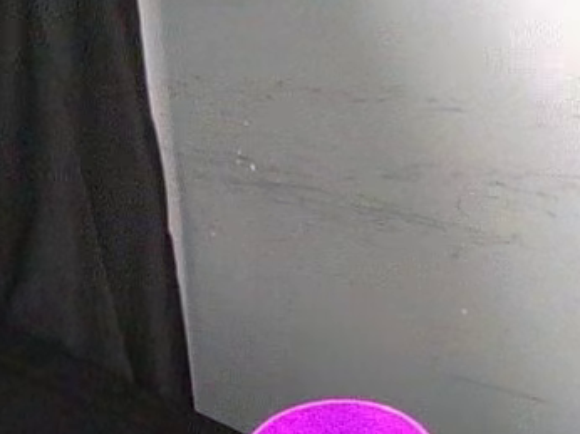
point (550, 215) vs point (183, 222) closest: Point (550, 215).
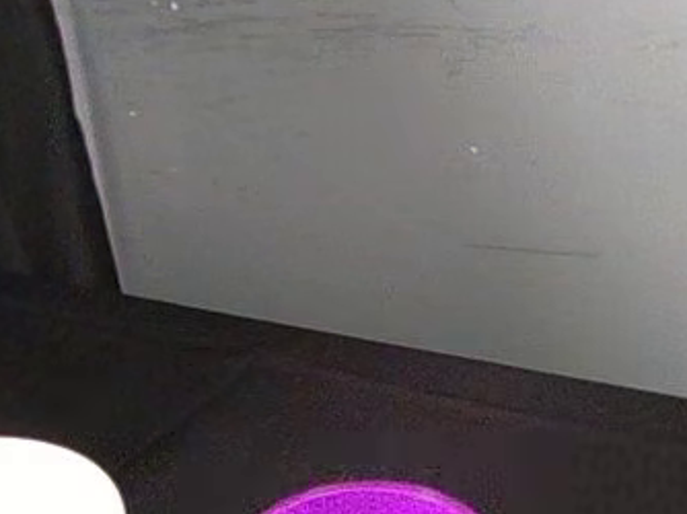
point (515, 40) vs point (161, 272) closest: Point (515, 40).
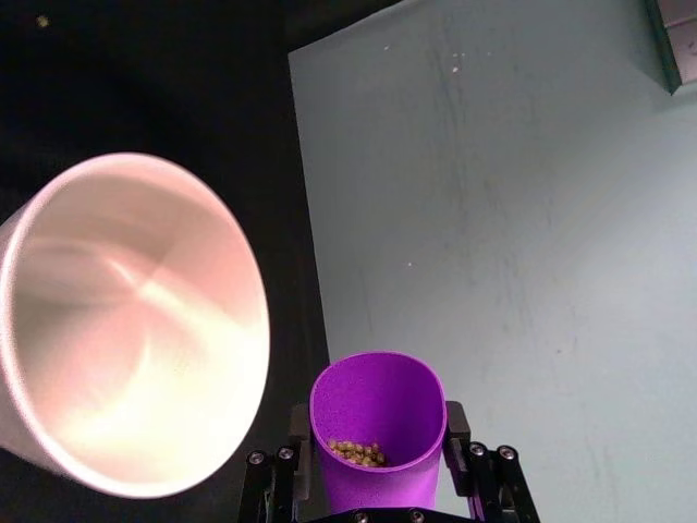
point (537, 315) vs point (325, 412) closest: Point (325, 412).
